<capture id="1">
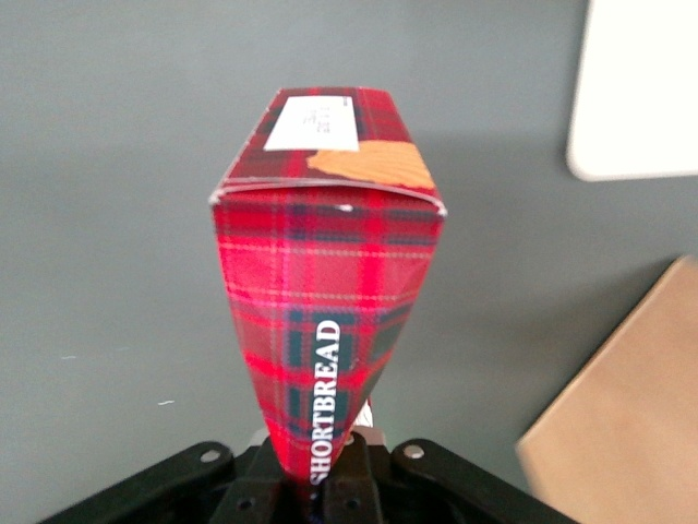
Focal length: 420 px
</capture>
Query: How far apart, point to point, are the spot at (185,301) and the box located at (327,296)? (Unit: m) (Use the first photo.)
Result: 0.534 metres.
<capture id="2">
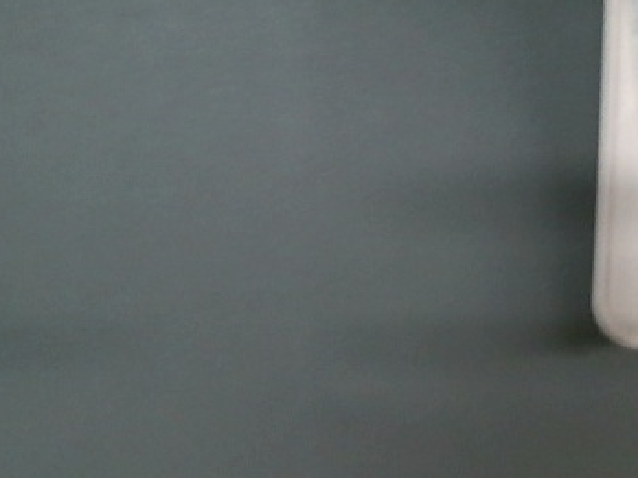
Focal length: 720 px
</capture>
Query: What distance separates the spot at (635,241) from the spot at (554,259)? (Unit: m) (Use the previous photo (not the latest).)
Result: 0.096 metres.
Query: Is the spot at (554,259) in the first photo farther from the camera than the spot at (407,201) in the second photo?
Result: Yes.
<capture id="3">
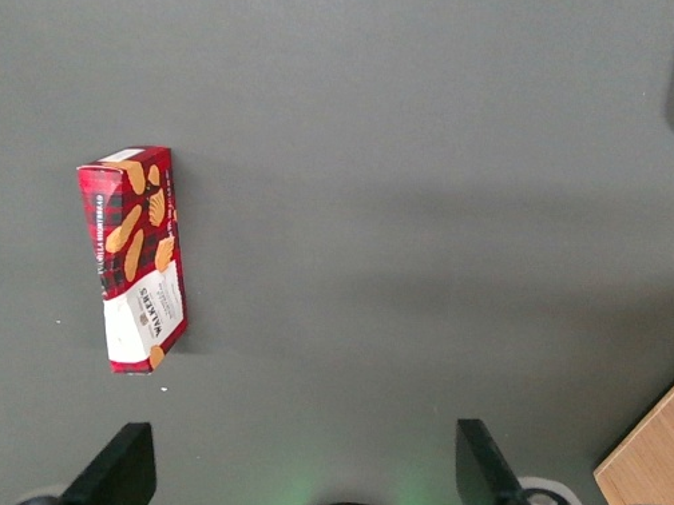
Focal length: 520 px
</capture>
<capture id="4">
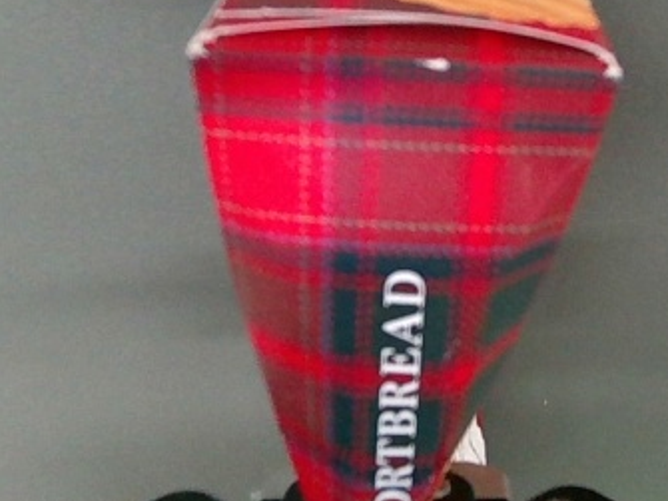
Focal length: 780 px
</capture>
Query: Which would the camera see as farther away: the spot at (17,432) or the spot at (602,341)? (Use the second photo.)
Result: The spot at (17,432).
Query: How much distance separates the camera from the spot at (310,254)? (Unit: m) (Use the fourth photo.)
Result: 0.077 metres.
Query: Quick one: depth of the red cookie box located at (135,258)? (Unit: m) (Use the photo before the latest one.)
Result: 0.508 metres.
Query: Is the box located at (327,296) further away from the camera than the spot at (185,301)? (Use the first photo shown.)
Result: No.
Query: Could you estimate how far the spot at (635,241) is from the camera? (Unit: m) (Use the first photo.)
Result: 0.509 metres.
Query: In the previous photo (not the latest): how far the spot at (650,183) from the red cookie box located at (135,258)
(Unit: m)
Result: 0.517 metres.
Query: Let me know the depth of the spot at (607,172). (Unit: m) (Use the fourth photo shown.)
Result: 0.197 metres.
